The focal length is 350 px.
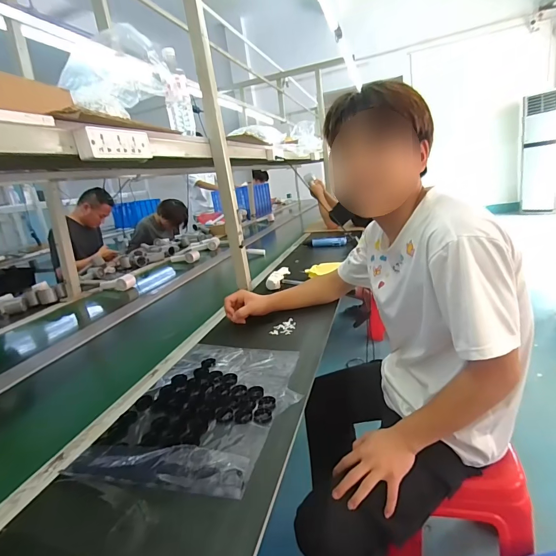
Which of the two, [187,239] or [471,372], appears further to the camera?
[187,239]

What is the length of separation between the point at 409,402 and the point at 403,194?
440 millimetres

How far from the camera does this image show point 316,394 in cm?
110.4

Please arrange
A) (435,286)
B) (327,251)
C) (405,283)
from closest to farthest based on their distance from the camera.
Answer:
(435,286)
(405,283)
(327,251)

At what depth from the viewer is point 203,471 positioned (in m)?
0.468

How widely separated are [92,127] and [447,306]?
0.657 meters

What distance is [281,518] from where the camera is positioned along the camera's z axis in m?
1.058

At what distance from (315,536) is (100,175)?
1.421m

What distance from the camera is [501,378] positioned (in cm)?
59.3

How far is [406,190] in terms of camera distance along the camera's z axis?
2.130 feet

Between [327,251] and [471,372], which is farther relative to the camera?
[327,251]

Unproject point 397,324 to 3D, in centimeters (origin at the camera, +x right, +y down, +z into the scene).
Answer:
(26.9, 10.4, 78.8)

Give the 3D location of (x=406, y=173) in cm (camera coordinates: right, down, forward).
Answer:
(23.6, -19.1, 64.0)

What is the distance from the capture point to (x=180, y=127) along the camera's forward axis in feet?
3.068

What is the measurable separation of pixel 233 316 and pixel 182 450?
1.378ft

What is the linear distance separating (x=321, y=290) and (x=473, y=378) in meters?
0.443

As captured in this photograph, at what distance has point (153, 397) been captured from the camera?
2.042 ft

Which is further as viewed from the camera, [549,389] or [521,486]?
[549,389]

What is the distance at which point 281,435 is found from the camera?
1.706 ft

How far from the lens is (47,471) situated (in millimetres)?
483

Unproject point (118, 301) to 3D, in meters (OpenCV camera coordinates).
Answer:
(-0.623, 0.092, 1.366)

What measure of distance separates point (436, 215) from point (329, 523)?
0.590 metres

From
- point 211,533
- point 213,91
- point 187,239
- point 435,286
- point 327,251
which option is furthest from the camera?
point 187,239
